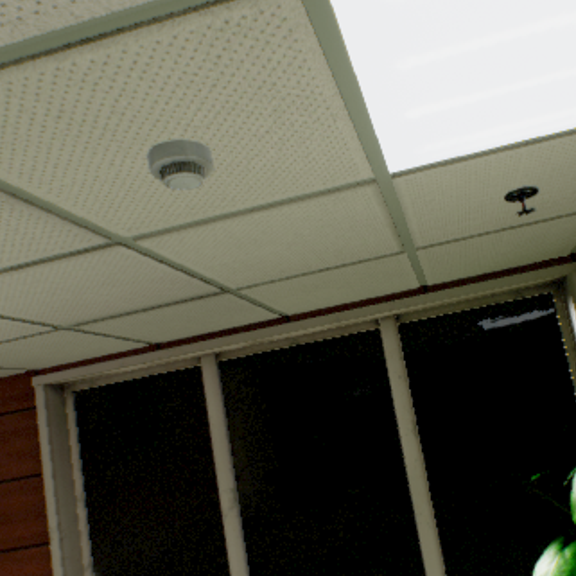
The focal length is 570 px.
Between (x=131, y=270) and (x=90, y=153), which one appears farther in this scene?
(x=131, y=270)

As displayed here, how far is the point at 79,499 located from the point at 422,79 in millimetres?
4216

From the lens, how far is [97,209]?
1980 millimetres

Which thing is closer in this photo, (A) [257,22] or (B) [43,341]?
(A) [257,22]

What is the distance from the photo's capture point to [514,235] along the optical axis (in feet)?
9.73

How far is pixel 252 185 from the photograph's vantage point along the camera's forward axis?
195 cm

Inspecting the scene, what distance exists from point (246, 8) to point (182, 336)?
328 cm

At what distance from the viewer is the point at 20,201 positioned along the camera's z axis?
1.87 meters

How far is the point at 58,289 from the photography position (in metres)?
2.76

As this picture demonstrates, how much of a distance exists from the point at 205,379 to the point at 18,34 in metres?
3.39

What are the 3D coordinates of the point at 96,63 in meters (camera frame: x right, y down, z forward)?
(-0.38, -0.45, 1.29)

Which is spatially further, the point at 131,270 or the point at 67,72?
the point at 131,270

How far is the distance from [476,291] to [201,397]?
7.15 ft

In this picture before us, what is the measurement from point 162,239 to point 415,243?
1227mm

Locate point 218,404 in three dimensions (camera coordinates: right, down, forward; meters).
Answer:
(-0.49, 0.88, 4.31)

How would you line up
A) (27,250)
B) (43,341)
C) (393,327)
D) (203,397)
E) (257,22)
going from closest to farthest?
(257,22) → (27,250) → (43,341) → (393,327) → (203,397)

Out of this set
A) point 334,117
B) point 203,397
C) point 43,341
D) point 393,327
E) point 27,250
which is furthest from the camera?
point 203,397

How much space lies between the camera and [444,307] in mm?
3973

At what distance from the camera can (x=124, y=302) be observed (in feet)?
10.3

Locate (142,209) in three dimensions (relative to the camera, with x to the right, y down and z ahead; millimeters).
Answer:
(-461, -251, 2023)

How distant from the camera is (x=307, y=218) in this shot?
2.30 m

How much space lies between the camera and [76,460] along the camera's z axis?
4.62 meters

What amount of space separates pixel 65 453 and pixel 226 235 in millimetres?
3026
